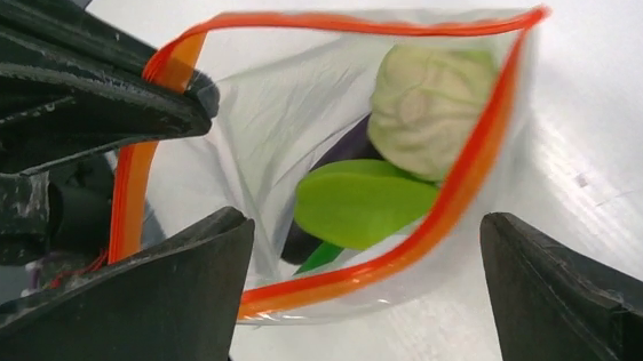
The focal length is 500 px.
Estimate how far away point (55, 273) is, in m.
0.445
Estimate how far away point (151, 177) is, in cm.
48.5
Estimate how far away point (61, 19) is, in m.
0.140
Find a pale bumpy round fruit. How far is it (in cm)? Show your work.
Pixel: (435, 81)
Edge pixels: (393, 163), (450, 51)
Size in pixels = √((450 - 393)² + (163 - 51)²) = 126 px
True size ≈ 7.0 cm
Depth = focal length × true size / size in pixels = 500 × 7.0 / 126 = 27.8 cm
